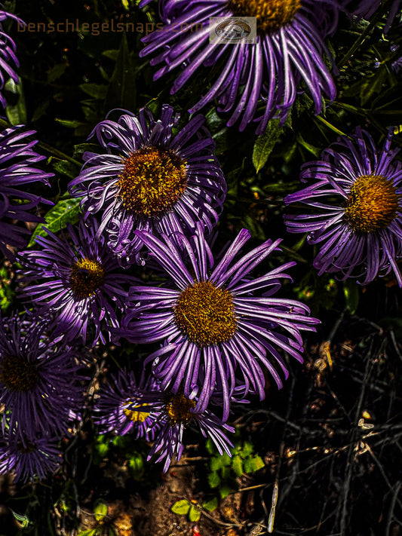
**Question:** Which is closest to the camera between the yellow flower center at (151, 181) and the leafy green plant at (231, 466)?
**Answer:** yellow flower center

**Question:** Which is nearest the camera out of the point at (174, 435) and the point at (299, 121)?
**Answer:** point at (299, 121)

**Question:** Where along the depth axis is the purple aster flower at (215, 320), counting from the camera, in cm? Just the number.
**Answer:** 14.3

**Question:** Compute the norm of the vector from the point at (174, 435) to the leafy green plant at (231, 466). Answer in cm. Just the number.
**Answer:** 3.9

